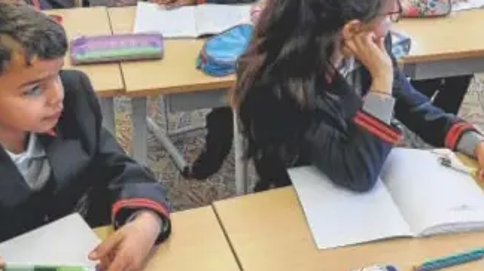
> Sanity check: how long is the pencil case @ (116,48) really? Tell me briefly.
0.20 m end to end.
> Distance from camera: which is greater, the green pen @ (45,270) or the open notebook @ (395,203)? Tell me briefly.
The farther one is the open notebook.
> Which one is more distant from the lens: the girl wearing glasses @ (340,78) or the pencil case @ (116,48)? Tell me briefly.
The more distant is the pencil case.
